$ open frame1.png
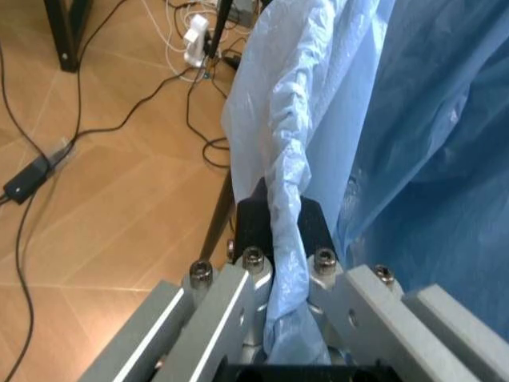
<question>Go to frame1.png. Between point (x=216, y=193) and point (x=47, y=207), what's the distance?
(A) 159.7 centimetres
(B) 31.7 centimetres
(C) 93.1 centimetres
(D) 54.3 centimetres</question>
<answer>D</answer>
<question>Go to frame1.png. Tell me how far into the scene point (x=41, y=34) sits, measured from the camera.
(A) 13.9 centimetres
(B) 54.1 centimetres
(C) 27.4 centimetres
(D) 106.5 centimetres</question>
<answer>D</answer>
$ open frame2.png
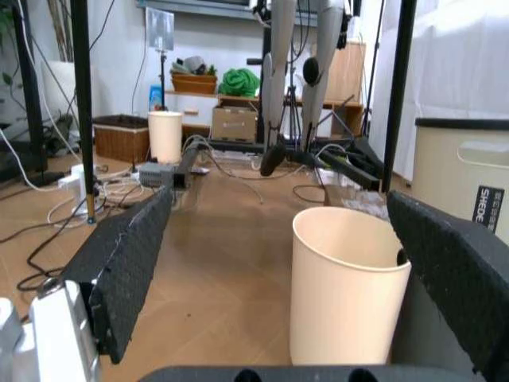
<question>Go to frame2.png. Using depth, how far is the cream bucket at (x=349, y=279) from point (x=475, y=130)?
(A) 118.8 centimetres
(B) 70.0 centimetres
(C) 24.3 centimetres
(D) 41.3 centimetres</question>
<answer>C</answer>
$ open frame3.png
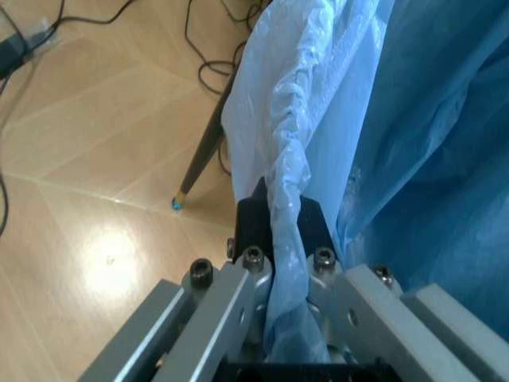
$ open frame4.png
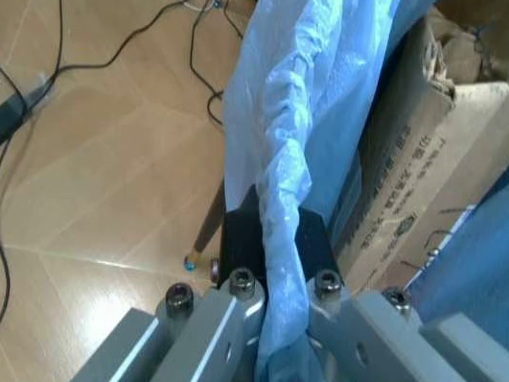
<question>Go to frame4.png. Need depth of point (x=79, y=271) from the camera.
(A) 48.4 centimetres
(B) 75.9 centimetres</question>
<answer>B</answer>
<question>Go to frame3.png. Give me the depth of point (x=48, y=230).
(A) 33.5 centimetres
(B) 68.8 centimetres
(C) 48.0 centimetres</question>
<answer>B</answer>
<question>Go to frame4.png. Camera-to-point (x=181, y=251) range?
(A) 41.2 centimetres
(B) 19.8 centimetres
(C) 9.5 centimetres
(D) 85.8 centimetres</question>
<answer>D</answer>
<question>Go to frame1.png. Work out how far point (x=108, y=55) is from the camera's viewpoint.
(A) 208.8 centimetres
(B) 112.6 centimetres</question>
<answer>B</answer>
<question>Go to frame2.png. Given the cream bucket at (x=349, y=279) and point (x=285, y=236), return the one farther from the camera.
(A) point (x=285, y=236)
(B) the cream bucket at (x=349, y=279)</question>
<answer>A</answer>
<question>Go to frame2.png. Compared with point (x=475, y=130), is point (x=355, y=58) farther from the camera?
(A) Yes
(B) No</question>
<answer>A</answer>
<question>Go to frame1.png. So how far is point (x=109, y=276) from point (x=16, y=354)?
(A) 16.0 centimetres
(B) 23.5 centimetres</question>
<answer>B</answer>
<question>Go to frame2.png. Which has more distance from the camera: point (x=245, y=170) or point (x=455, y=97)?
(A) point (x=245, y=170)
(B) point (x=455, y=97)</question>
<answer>A</answer>
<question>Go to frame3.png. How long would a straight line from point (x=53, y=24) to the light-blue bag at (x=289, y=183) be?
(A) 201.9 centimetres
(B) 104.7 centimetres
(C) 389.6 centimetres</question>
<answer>B</answer>
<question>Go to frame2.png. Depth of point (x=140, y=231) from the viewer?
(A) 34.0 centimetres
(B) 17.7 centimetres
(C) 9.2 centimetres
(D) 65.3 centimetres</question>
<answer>C</answer>
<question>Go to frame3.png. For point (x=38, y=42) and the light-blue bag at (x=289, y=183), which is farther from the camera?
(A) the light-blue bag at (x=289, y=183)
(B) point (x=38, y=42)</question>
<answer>B</answer>
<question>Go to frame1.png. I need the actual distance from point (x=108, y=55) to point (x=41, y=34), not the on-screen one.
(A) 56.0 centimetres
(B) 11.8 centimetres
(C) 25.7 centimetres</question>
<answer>C</answer>
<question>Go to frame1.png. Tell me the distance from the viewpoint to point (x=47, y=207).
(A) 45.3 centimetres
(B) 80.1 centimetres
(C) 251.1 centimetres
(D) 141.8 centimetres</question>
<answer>B</answer>
